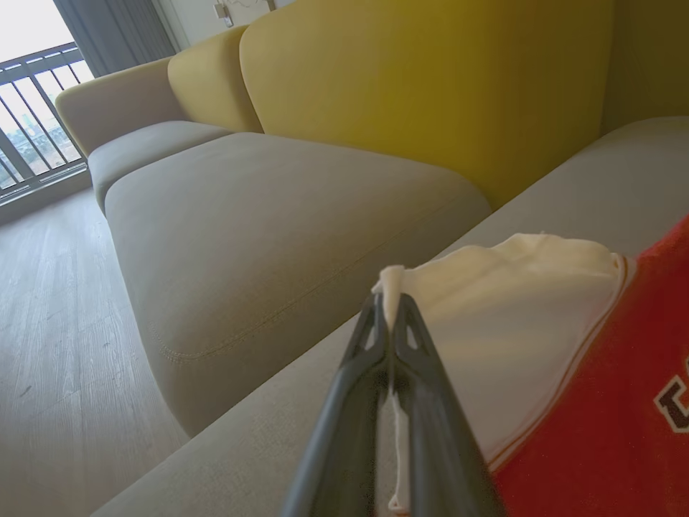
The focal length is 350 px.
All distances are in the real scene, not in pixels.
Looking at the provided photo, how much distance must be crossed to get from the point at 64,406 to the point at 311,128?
98.3cm

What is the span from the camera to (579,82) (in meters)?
0.57

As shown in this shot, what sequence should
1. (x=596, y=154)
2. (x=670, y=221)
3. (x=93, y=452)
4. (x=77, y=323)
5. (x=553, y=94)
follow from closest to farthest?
1. (x=670, y=221)
2. (x=596, y=154)
3. (x=553, y=94)
4. (x=93, y=452)
5. (x=77, y=323)

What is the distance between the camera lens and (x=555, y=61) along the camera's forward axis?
0.53 meters

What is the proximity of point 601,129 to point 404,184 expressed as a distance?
1.506 ft

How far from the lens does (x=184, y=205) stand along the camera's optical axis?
0.77 m

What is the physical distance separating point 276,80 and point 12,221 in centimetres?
283.5

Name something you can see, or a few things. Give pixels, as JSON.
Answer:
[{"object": "white panel", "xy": [518, 317]}]

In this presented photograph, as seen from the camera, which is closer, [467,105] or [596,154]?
[596,154]

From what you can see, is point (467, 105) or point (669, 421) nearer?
point (669, 421)

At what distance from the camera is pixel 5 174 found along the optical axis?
2908mm

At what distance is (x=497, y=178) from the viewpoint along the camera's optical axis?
60.8cm

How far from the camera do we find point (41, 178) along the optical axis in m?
3.00

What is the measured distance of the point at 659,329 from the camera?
0.19 meters

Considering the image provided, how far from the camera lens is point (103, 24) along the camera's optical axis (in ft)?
9.06

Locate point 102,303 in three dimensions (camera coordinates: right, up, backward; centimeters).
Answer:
(-85.5, -16.1, -133.1)

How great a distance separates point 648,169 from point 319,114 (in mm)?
812

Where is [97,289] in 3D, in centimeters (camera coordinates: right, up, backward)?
(-93.9, -12.1, -143.4)
